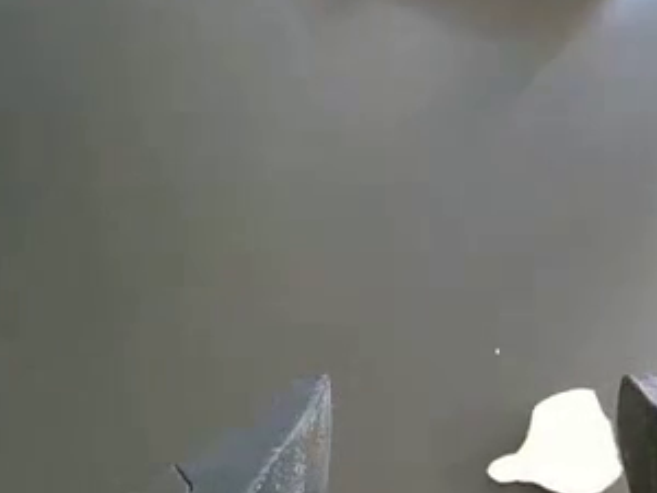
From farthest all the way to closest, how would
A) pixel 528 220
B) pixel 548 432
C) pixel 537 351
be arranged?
pixel 528 220 → pixel 537 351 → pixel 548 432

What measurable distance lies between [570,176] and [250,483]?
0.282 meters

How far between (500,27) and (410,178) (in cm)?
12.2

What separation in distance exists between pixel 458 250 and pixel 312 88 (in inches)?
4.34

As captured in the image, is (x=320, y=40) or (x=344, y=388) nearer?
(x=344, y=388)

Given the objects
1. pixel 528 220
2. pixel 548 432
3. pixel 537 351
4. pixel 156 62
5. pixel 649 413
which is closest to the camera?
pixel 649 413

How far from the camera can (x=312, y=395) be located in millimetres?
95

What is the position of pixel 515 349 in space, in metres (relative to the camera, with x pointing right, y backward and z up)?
(0.073, -0.268, -0.040)

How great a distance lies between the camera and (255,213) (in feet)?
0.990

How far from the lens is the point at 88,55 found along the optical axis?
352 millimetres

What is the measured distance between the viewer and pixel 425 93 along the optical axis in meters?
0.348

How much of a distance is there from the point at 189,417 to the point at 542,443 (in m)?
0.121

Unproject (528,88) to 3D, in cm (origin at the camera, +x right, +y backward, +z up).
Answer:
(10.1, -35.5, 7.9)

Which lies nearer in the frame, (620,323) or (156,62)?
(620,323)

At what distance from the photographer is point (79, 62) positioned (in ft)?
1.147

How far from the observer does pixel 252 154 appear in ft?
1.053

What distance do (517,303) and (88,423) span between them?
0.536 ft

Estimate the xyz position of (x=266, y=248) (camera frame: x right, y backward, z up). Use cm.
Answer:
(-2.4, -29.2, -0.1)

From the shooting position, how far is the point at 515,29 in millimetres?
381

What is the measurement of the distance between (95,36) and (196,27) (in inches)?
1.82

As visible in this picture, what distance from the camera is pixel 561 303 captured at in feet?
0.922

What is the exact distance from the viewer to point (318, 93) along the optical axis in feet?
1.131
